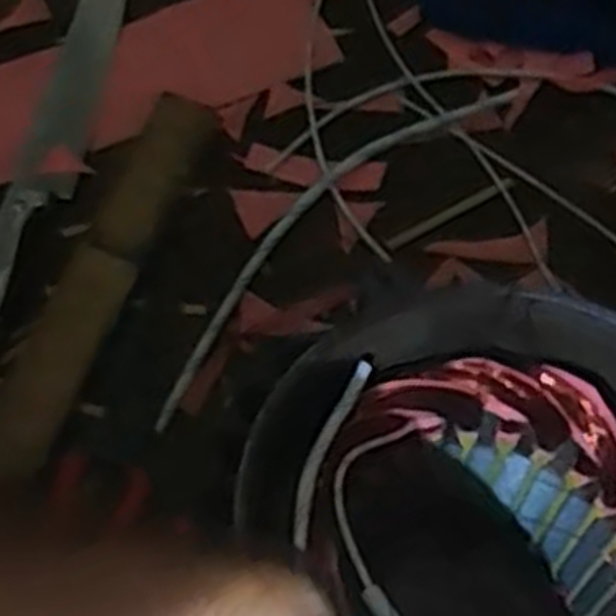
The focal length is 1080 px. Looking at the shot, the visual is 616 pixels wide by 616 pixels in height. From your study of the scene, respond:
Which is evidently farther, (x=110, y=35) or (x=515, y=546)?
(x=110, y=35)

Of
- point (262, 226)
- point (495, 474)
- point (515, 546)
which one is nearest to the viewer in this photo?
point (495, 474)

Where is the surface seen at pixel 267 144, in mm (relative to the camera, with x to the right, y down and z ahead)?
(-20, -79, 529)

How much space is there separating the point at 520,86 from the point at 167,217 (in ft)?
0.619

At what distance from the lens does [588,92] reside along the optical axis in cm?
54.9

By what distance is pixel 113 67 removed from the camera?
547 millimetres

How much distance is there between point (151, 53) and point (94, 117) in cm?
5.0

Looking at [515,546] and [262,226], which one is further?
[262,226]

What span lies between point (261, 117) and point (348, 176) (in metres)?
0.057

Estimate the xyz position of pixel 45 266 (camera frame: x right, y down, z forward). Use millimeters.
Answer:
(-120, -19, 490)

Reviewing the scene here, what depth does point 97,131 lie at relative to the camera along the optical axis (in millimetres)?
527

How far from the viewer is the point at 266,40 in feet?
1.838

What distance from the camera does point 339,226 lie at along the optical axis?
50.6 centimetres

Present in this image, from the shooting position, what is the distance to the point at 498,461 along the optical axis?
34.8 centimetres

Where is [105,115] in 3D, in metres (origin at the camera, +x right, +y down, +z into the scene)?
(-0.100, -0.095, 0.531)

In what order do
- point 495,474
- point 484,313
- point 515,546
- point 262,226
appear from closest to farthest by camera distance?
point 484,313 → point 495,474 → point 515,546 → point 262,226

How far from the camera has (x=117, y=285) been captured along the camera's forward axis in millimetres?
484

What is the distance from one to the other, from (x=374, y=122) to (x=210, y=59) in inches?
3.56

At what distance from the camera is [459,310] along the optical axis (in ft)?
1.041

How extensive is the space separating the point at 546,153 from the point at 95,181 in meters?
0.217

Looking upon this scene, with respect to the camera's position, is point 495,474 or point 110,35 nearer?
point 495,474

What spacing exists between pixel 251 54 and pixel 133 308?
158 millimetres

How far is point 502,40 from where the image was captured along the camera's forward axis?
1.840ft
